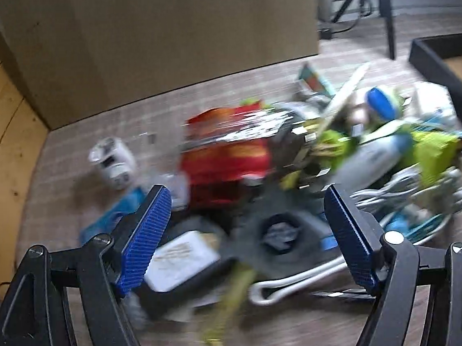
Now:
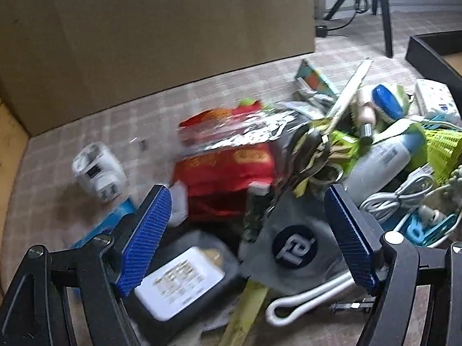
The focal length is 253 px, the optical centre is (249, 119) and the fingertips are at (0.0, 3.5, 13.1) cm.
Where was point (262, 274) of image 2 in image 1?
[251, 257]
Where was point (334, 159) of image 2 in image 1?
[321, 157]
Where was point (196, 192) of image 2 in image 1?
[197, 182]
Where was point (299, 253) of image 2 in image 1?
[285, 239]
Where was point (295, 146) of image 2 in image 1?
[286, 143]
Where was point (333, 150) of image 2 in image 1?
[322, 148]
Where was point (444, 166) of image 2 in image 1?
[434, 167]
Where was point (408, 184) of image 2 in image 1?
[394, 182]
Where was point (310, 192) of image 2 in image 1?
[297, 186]
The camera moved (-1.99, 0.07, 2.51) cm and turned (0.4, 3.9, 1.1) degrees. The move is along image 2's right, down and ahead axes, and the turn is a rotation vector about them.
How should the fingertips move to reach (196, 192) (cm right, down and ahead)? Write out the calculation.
Same point in image 1: (197, 182)
Lens distortion: small
With the camera's turn undone = (197, 182) rotated by (-0.4, -3.9, -1.1) degrees = (180, 186)
Parallax in x = 180 - 196 = -16 px
Pixels from centre = 180 - 249 = -69 px
Depth = (focal length · move right - pixels from centre · move ahead) / parallax = (253 · (-1.99) - (-69) · 2.51) / (-16) = (-503.47 - (-173.19)) / (-16) = -330.28 / (-16) = 20.6 cm
Right of the camera ≈ -4.5 cm
Down from the camera ≈ 6.3 cm
Offset = (right, down, depth) - fingertips = (-4.5, 6.3, 20.6) - (0.0, 3.5, 13.1) = (-4.5, 2.8, 7.5) cm
If I closed now, would that point be between the fingertips? no
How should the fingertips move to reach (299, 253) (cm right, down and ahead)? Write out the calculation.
Same point in image 1: (285, 239)
Lens distortion: too large to triangulate
Estimated depth ≈ 17.5 cm
Right of the camera ≈ 4.0 cm
Down from the camera ≈ 10.5 cm
Offset = (right, down, depth) - fingertips = (4.0, 10.5, 17.5) - (0.0, 3.5, 13.1) = (4.0, 7.0, 4.4) cm
If I closed now, would that point be between the fingertips? no
